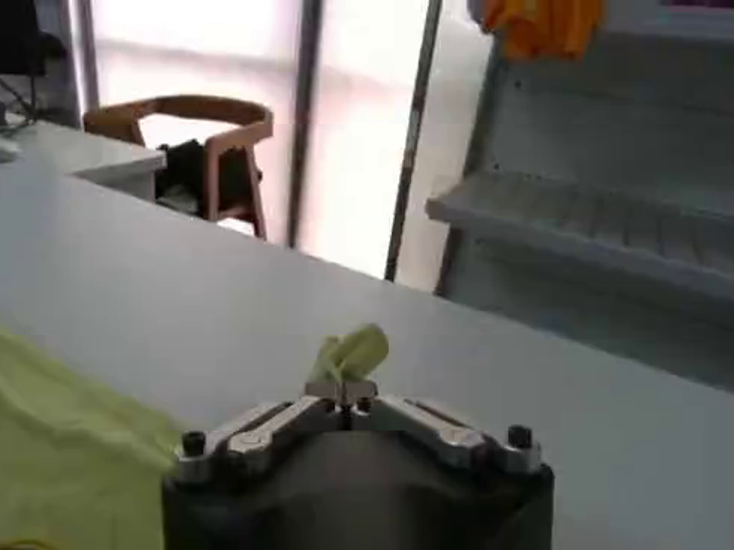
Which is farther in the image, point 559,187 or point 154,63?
point 154,63

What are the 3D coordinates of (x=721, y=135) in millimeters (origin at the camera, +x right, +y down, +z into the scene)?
(731, -289, 1082)

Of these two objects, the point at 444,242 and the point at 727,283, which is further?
the point at 444,242

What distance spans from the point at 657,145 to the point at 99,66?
7.360 feet

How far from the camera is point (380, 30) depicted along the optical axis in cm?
155.0

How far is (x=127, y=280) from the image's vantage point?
42.0 centimetres

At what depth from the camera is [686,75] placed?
1073 mm

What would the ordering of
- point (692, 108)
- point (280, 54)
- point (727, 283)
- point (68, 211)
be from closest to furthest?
point (68, 211), point (727, 283), point (692, 108), point (280, 54)

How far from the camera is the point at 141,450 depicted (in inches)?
9.35

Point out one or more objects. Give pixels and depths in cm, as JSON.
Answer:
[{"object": "wooden chair", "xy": [213, 177], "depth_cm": 142.3}]

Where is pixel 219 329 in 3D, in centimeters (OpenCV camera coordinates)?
(-11.3, 4.2, 37.0)

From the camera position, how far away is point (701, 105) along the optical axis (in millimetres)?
1080

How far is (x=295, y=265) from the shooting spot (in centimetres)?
49.6

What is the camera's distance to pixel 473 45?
129.3 centimetres

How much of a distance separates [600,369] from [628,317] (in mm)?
955

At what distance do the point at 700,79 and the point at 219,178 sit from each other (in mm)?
1270

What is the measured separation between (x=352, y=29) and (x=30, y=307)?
1486mm

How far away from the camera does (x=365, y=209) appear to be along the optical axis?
69.64 inches
